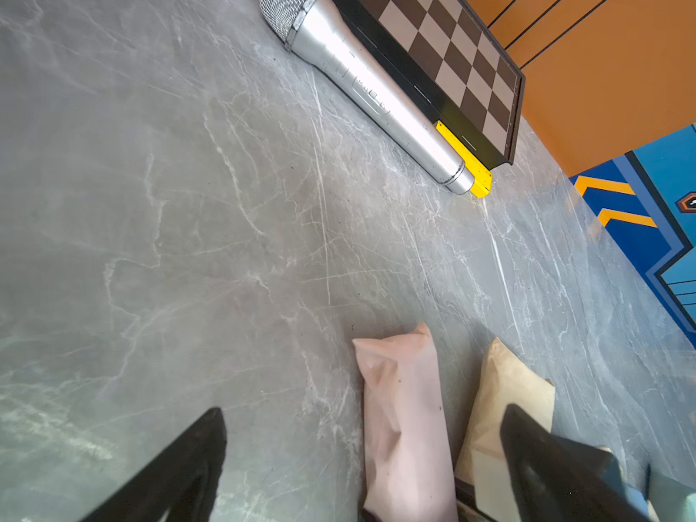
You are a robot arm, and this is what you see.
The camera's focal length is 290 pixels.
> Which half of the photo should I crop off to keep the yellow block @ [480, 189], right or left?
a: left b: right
a
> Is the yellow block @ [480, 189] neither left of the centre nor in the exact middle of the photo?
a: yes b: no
a
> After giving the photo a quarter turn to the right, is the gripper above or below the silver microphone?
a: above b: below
b
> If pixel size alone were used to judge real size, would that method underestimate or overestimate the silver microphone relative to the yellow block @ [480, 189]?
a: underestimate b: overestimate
b
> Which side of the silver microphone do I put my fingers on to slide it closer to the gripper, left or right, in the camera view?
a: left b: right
a
